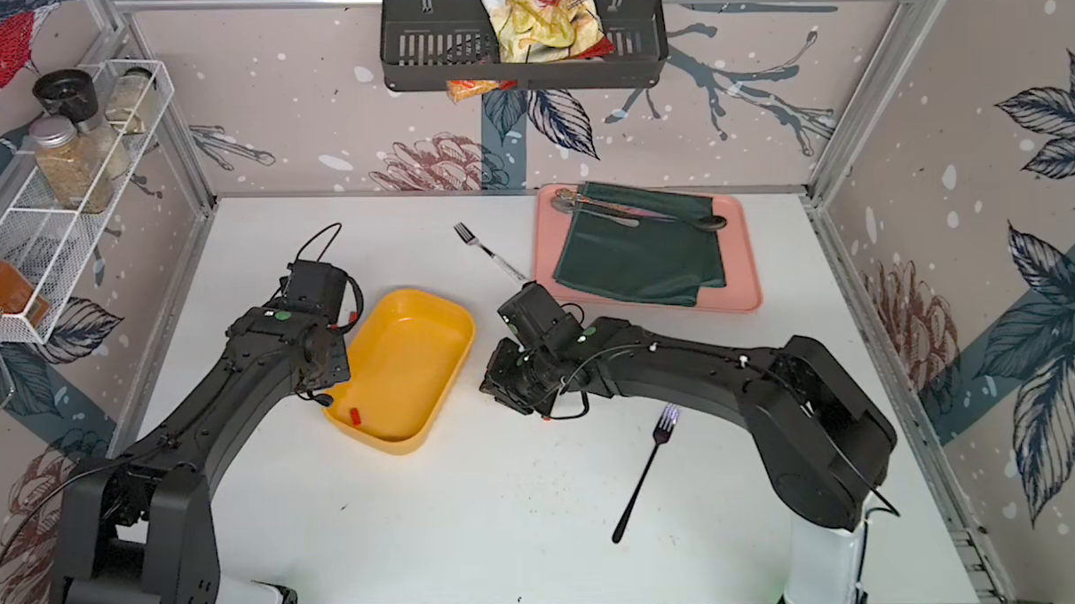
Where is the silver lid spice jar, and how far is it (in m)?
(66, 172), 0.730 m
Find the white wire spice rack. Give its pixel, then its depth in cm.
(74, 163), 72.9 cm
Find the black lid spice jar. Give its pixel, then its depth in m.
(68, 93), 0.746 m
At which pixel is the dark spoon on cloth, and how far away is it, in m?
(604, 208), 1.209 m
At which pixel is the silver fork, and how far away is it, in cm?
(462, 232), 116.6 cm
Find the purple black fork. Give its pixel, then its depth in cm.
(671, 418), 92.9 cm
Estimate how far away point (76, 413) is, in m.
0.901
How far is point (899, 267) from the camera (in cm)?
105.3
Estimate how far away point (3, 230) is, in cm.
71.1
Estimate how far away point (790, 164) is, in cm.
124.2
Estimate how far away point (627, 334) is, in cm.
67.6
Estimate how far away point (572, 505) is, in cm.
86.3
